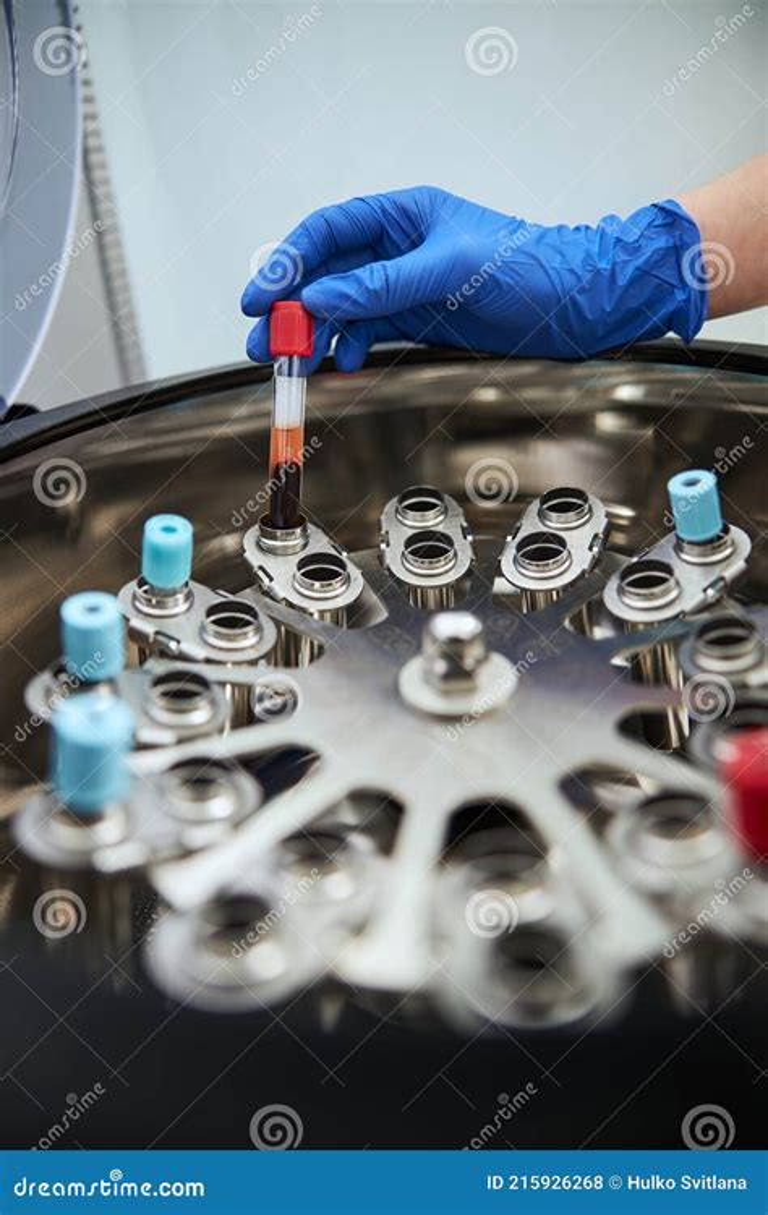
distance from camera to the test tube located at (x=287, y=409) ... 91.4 centimetres
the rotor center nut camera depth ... 81.2 centimetres
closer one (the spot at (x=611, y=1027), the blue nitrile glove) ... the spot at (x=611, y=1027)
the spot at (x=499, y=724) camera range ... 81.5 centimetres
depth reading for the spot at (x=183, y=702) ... 82.0 centimetres
